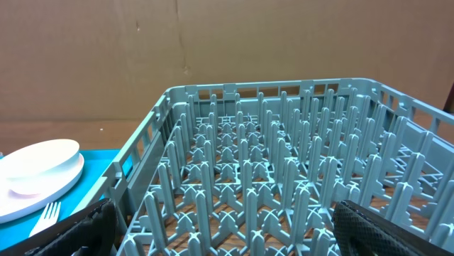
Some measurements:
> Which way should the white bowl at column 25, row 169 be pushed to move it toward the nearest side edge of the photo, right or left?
Left
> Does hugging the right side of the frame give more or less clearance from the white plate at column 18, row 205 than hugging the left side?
More
